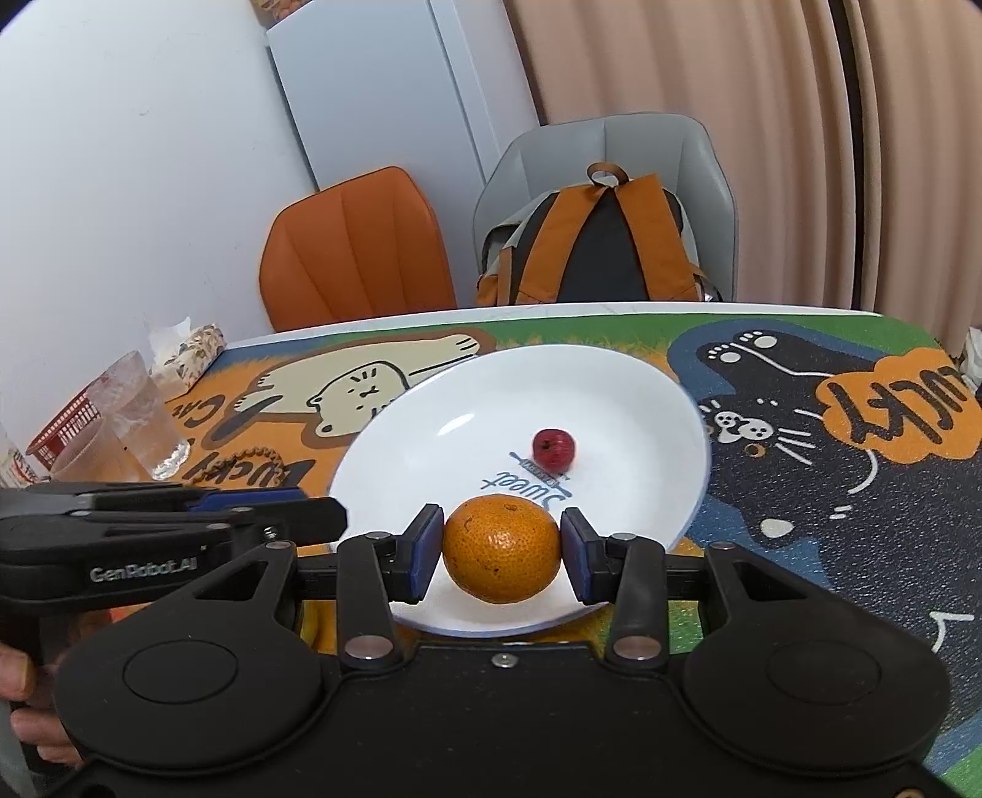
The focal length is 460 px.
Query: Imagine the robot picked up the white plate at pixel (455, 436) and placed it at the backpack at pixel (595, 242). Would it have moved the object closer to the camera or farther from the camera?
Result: farther
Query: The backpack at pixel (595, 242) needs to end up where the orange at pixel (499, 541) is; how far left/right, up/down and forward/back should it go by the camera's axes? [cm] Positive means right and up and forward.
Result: -13.4, -27.5, -51.2
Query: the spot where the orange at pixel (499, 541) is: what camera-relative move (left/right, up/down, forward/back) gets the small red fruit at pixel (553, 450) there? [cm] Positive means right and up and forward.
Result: -2.8, -1.3, -12.7
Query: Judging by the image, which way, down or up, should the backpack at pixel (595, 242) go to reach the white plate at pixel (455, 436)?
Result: down
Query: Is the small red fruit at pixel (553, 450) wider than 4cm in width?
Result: No
